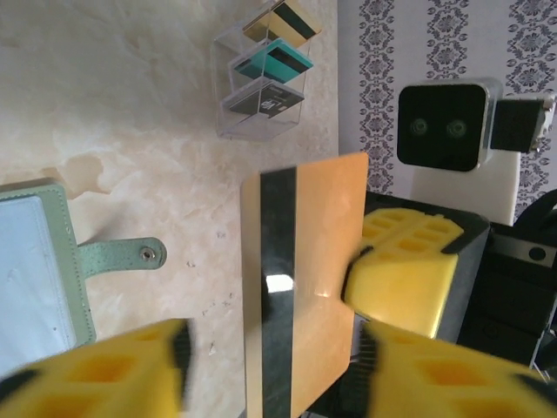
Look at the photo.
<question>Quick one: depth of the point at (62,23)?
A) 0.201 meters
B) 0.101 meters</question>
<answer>A)</answer>
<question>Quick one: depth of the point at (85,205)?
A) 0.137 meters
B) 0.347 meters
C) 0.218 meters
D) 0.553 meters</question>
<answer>C)</answer>
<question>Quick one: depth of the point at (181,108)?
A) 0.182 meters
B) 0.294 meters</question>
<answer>B)</answer>
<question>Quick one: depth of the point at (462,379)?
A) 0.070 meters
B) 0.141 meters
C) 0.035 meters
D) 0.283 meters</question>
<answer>A)</answer>
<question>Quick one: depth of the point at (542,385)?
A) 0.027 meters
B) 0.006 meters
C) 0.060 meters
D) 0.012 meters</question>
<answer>C)</answer>
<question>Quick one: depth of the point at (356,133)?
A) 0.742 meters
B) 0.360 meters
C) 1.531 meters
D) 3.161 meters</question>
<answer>A)</answer>
